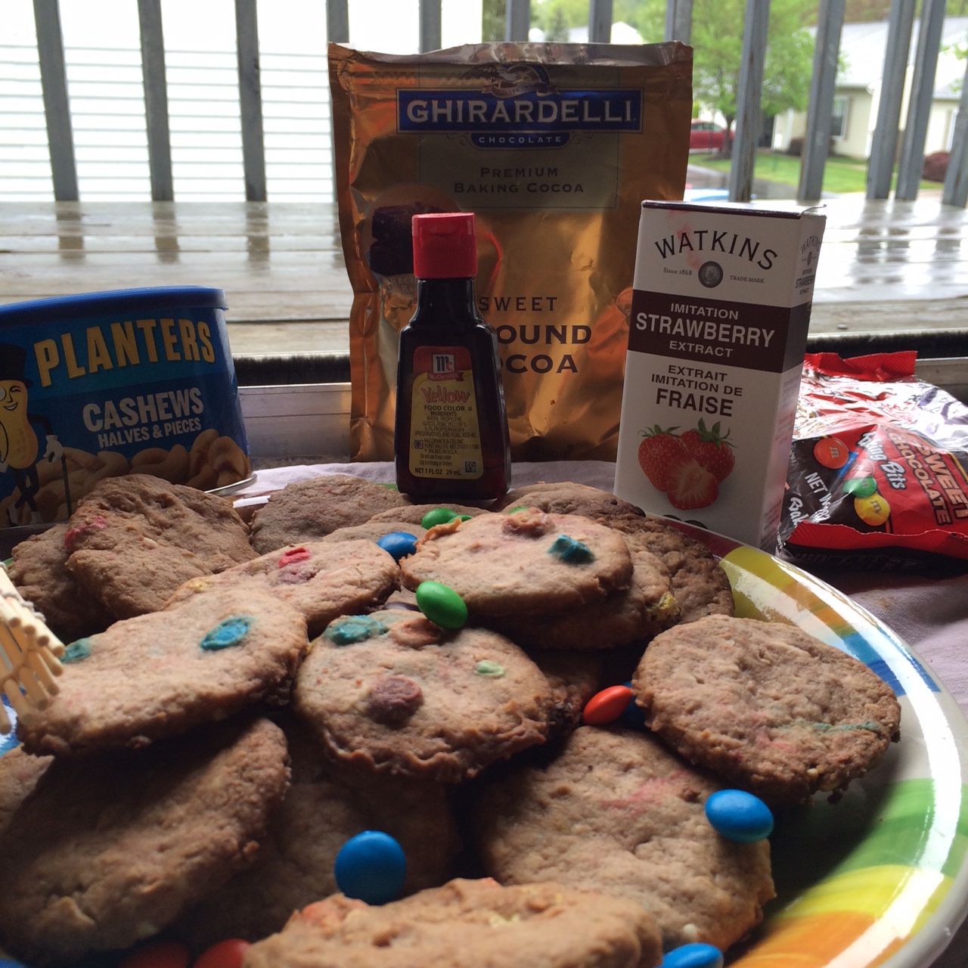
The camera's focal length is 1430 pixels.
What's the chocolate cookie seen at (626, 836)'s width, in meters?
0.057 m
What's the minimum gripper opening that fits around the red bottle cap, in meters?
0.020 m
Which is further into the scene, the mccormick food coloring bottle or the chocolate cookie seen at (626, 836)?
the mccormick food coloring bottle
